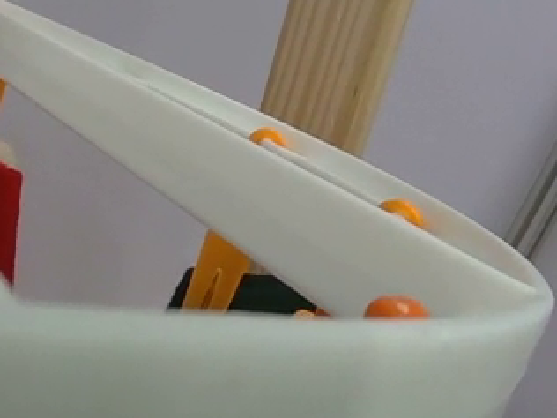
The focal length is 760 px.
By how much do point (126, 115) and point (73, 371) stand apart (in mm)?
114

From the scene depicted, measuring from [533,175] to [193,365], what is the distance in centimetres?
82.6

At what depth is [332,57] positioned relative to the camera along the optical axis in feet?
0.972

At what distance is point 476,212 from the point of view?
81.7cm

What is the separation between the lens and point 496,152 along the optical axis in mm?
783

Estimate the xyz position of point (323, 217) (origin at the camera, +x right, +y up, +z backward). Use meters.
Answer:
(0.008, -0.002, -0.127)

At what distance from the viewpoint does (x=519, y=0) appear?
689 millimetres

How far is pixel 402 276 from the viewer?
0.405 ft

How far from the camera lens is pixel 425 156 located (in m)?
0.734

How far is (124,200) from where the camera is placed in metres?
0.606

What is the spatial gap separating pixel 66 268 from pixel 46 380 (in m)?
0.585

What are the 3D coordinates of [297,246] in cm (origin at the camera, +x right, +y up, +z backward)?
(0.3, -0.6, -12.8)

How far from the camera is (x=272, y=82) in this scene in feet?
1.039

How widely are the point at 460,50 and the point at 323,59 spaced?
16.74 inches

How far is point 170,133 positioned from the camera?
15.0cm

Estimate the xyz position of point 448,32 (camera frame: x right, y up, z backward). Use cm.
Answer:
(14.7, 15.1, -67.1)
